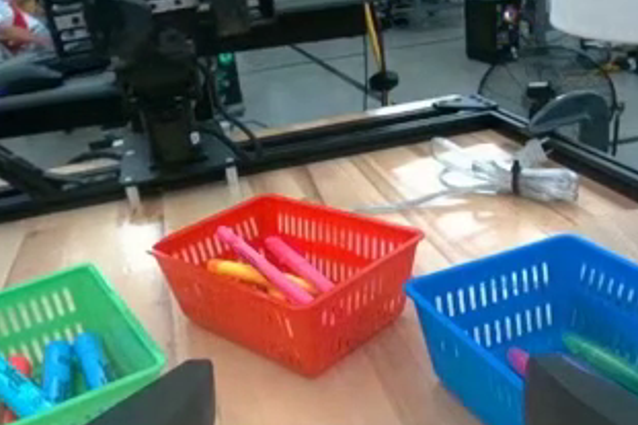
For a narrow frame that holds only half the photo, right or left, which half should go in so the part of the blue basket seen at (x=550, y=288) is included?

right

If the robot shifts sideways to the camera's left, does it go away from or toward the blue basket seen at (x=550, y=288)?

away from

